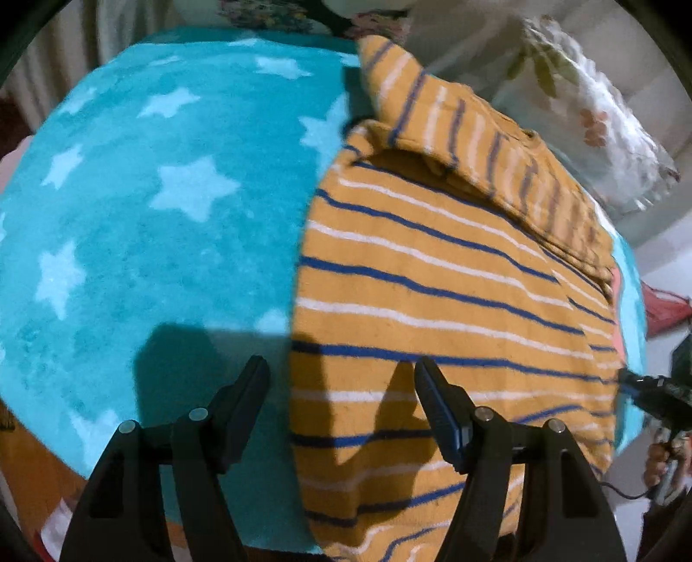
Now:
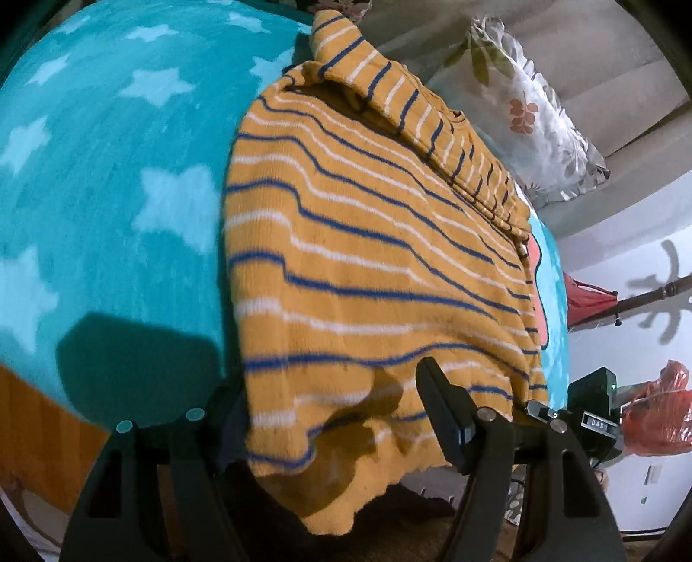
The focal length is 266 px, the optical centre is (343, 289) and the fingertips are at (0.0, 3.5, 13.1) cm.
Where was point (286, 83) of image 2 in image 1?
[350, 160]
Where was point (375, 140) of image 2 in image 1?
[464, 215]
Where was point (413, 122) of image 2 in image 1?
[501, 180]
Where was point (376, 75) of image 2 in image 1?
[450, 123]
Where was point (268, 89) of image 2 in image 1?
[329, 174]
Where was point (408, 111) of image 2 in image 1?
[494, 165]
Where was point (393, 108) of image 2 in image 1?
[479, 169]
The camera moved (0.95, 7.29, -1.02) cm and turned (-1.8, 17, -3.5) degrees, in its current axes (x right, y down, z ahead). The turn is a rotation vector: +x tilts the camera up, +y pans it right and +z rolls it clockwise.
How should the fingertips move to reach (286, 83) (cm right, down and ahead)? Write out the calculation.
Match in image 1: (350, 160)
Lens distortion: too large to triangulate
Estimated depth ≈ 16.0 cm
Right of the camera ≈ -4.4 cm
Down from the camera ≈ -16.3 cm
Offset = (right, down, depth) - fingertips = (-4.4, -16.3, 16.0) - (0.0, 3.5, 13.1) = (-4.4, -19.8, 2.9) cm
Between the fingers? no
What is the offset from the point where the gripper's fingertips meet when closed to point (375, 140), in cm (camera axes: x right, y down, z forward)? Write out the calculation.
Match in image 1: (464, 215)
Lens distortion: too large to triangulate
Estimated depth ≈ 20.0 cm
Right of the camera ≈ 2.7 cm
Down from the camera ≈ -12.7 cm
Offset = (right, down, depth) - fingertips = (2.7, -12.7, 20.0) - (0.0, 3.5, 13.1) = (2.7, -16.2, 6.9) cm
Between the fingers? no
